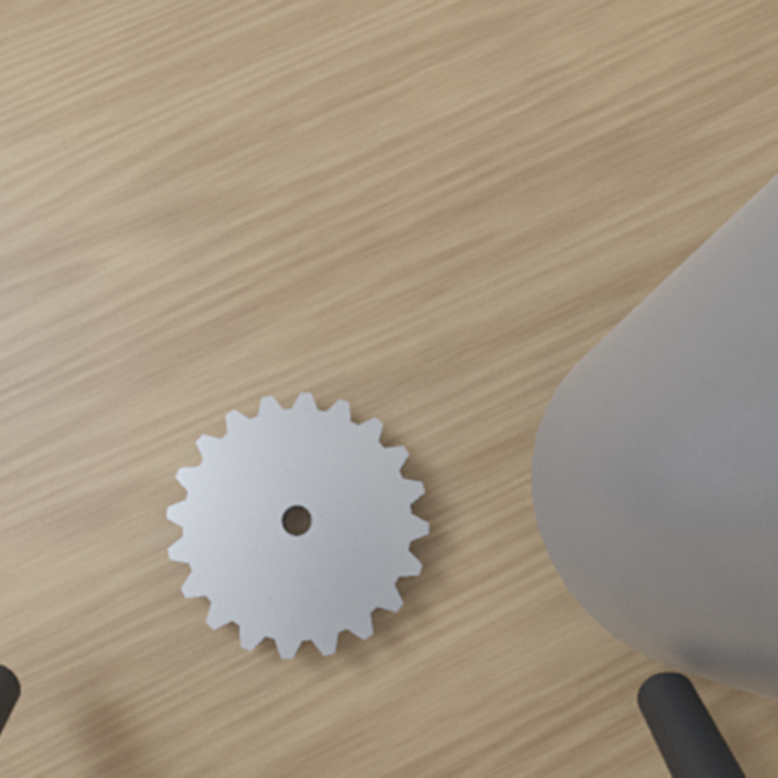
Prompt: Operator check: the surface at (451, 423) left or right of TCP?
Response: right

Prompt: What is the current distance between the fingertips and the gear in metres? A rough figure will do. Leave out the unit.
Response: 0.02

Prompt: Can you confirm the jaws are lined up with the surface at (388, 401) to within 0.01m? True or false?
Response: False

Prompt: Check whether the surface at (13, 401) sits less than 0.03m away from the jaw tips. True or false?
Response: False

